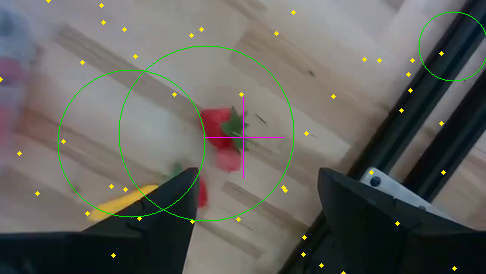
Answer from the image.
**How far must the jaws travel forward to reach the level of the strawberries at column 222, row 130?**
About 9.6 centimeters, forward only.

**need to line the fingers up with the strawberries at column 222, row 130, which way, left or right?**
I'd say left.

